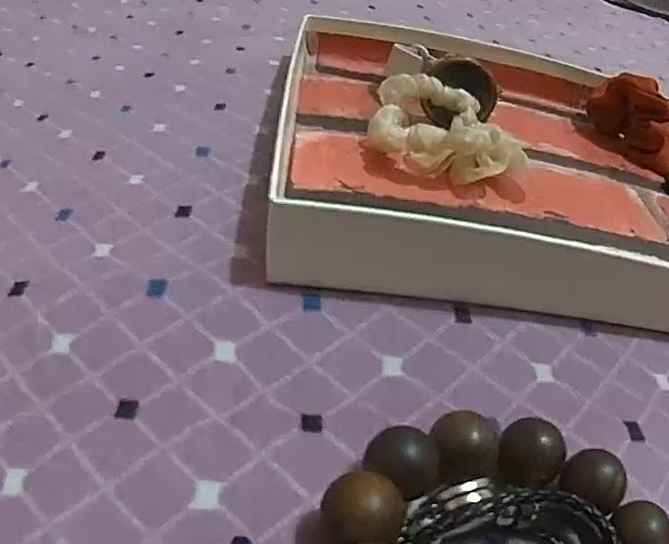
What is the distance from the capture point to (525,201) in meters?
0.269

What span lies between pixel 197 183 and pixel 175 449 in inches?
5.30

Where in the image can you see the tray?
(550, 307)

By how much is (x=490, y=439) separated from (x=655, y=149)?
0.284 m

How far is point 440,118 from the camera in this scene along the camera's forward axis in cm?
29.9

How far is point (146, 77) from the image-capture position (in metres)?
0.344

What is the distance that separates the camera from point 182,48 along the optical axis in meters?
0.385

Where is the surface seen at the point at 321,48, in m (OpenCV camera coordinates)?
(-0.010, -0.153, 0.371)

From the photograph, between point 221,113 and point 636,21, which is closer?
point 221,113

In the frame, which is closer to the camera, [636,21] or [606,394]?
[606,394]

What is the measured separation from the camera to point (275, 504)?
0.440ft

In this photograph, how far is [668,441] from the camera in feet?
0.541

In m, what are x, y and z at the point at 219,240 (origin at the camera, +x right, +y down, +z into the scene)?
(-0.044, -0.013, 0.216)

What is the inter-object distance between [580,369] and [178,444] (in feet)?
0.448

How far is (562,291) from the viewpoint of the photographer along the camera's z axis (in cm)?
19.7

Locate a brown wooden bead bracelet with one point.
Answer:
[410,540]

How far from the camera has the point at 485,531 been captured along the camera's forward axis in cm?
13.3

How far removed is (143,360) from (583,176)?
256mm

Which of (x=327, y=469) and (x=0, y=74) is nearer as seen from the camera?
(x=327, y=469)

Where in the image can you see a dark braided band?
[513,517]
